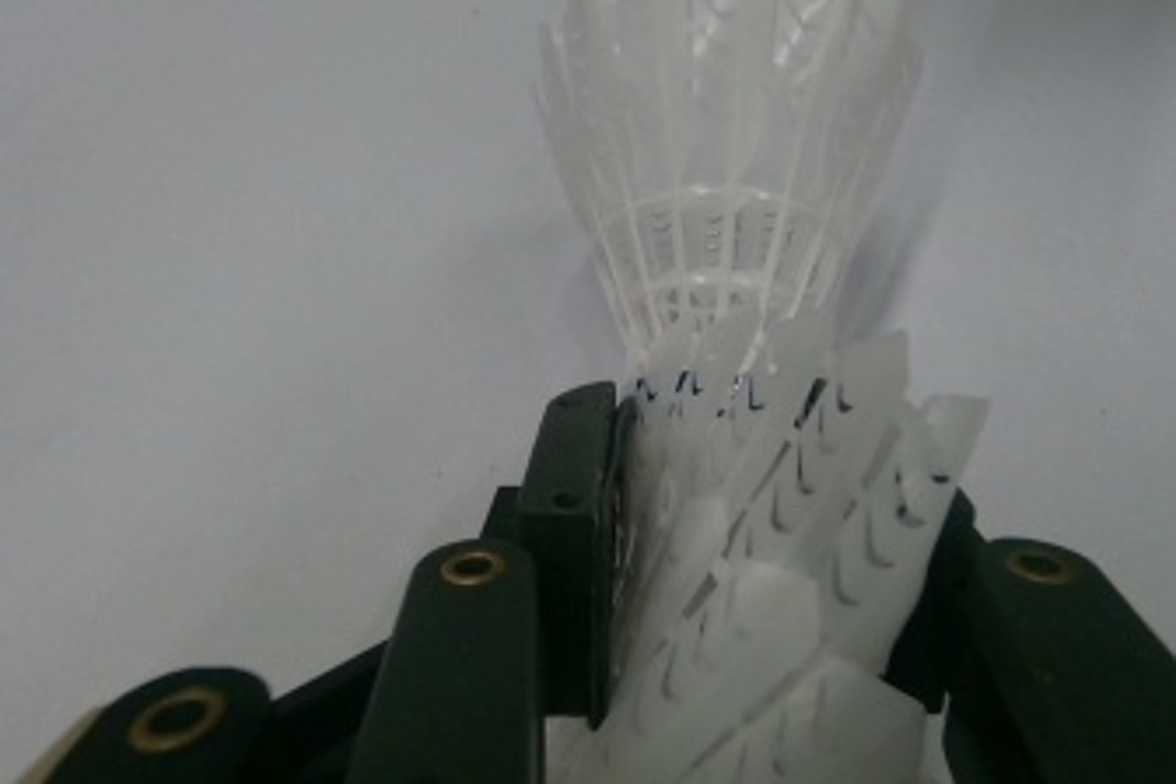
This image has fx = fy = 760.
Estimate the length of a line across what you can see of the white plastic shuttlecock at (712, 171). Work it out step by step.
Real size ~ 4.7 cm
Edges: (561, 171), (880, 171)
Size in pixels = 880 - 561 = 319 px
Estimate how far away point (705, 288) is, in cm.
10.0
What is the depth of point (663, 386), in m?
0.10
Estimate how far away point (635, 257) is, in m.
0.10
